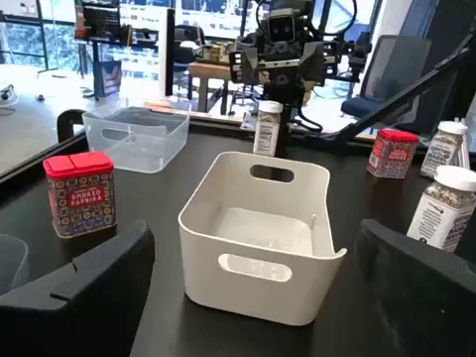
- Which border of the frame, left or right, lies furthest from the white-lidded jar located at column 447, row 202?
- left
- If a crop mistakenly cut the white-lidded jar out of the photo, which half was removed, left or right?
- right
